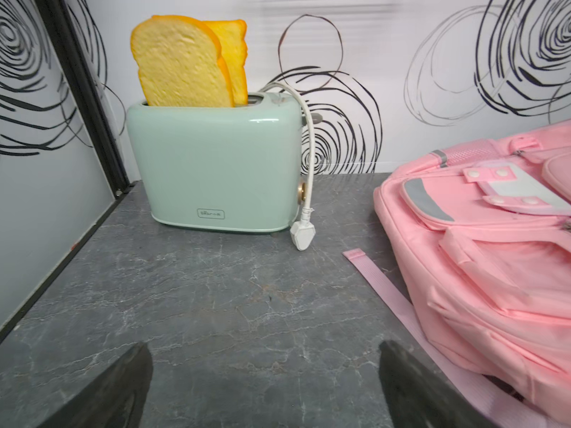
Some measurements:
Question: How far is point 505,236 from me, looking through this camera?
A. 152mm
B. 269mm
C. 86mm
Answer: B

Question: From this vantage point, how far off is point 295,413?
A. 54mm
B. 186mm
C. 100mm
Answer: B

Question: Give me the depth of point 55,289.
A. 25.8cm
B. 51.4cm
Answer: A

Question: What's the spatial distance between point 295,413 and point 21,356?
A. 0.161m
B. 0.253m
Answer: B

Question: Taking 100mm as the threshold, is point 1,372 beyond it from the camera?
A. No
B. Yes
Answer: B

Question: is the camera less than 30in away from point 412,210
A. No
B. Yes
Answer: B

